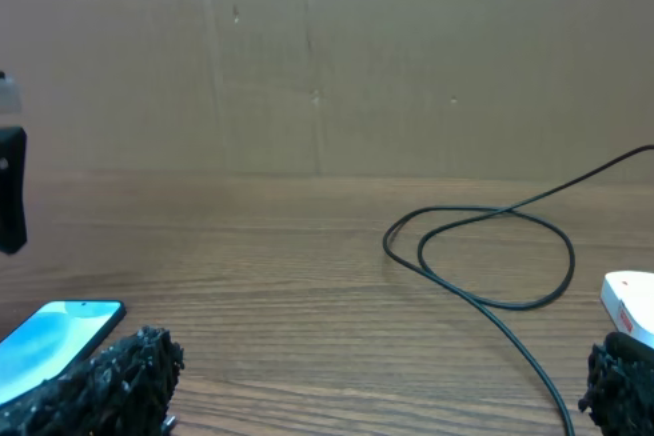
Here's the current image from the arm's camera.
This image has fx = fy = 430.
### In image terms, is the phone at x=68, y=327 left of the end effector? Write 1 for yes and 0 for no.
1

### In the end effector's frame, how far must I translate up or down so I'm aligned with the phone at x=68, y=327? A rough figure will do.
18 centimeters down

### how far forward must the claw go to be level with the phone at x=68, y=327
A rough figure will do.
approx. 20 centimeters

